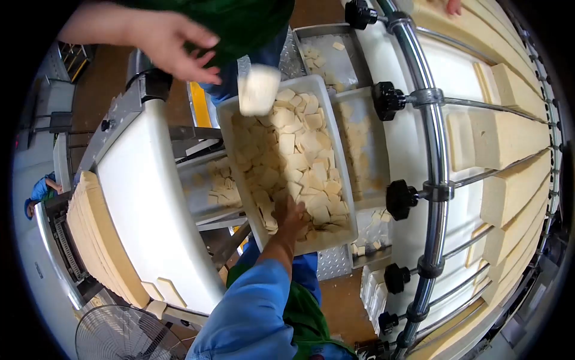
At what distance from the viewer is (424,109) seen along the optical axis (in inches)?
5.17

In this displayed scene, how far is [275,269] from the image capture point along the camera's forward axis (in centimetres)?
29.2

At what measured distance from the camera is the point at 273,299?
0.225 meters

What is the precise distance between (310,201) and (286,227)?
20.7 cm

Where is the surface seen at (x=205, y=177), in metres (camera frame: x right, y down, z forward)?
(-0.589, -0.068, 1.125)

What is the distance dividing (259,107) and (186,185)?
1013 mm

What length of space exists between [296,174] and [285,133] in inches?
6.24

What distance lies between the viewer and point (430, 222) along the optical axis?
0.507 feet

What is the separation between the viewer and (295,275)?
0.816 m

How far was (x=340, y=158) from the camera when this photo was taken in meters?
0.621

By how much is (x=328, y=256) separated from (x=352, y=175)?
567 mm

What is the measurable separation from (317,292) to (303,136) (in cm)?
66.4

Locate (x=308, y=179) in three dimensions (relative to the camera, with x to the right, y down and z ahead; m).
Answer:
(0.056, -0.032, 0.703)

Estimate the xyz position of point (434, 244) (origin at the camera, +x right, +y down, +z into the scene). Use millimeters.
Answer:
(157, 63, 153)

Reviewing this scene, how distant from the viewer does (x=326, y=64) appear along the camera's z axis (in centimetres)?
95.5

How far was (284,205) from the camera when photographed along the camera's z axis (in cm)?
65.8

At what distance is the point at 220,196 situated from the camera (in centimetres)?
116.3
